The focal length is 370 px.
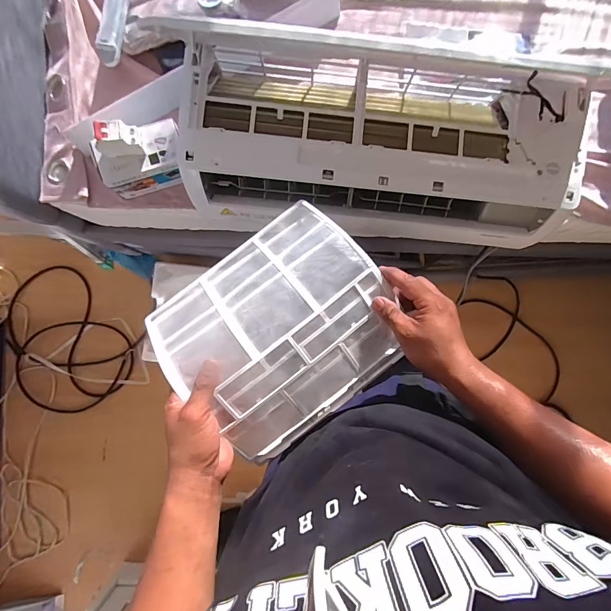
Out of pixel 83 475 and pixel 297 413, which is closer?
pixel 297 413

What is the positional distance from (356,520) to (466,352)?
24.6 cm

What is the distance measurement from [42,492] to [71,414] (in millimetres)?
270

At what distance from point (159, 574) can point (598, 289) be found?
184.0cm

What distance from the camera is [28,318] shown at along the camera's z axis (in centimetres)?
139.8

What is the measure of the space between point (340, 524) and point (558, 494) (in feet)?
0.815

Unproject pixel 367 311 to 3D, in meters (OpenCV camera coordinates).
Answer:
(0.082, 0.006, 0.474)

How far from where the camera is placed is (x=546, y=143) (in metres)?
0.641

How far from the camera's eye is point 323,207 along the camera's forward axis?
759mm

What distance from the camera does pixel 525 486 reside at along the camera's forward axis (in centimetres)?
33.3

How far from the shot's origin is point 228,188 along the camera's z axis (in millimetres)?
745

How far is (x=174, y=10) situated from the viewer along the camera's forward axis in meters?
0.771

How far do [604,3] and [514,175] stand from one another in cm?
58.7

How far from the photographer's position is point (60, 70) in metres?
0.802

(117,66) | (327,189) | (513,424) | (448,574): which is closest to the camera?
(448,574)

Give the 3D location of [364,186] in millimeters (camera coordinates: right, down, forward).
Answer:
(109, -217, 660)

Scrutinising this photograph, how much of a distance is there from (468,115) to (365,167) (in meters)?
0.244

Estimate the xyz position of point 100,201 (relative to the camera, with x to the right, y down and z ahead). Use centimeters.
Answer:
(-44.3, -22.9, 82.8)

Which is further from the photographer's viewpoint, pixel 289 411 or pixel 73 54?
pixel 73 54

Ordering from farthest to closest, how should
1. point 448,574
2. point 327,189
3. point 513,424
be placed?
point 327,189 → point 513,424 → point 448,574

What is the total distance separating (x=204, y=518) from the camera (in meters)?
0.397

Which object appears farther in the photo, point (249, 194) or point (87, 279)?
point (87, 279)

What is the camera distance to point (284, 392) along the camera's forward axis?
46.6 cm
